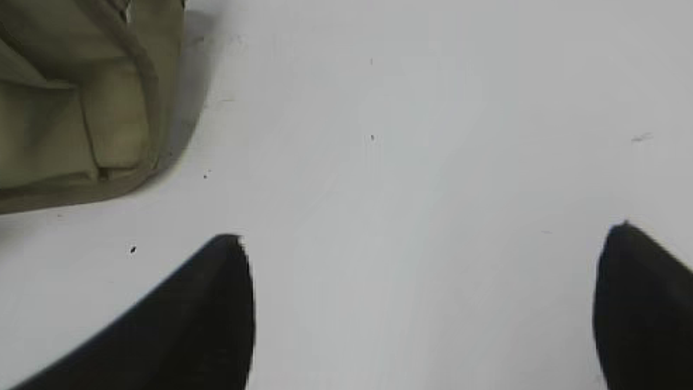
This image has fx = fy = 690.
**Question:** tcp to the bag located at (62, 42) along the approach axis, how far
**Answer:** Close to 23 cm.

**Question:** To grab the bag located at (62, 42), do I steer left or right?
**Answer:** Left!

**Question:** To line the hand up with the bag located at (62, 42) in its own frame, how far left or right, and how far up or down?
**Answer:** It's 17 cm left and 2 cm down.

